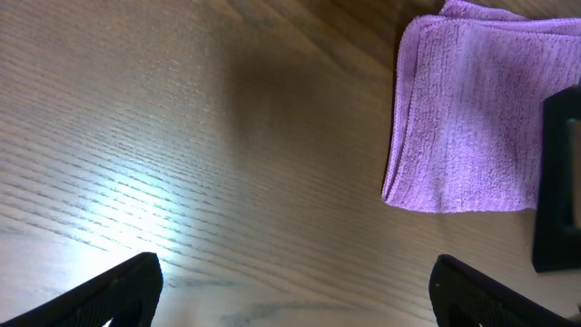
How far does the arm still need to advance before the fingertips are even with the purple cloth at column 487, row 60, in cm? 18.6 centimetres
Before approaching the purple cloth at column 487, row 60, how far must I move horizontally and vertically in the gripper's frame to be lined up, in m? 0.162 metres to the right, 0.043 metres up
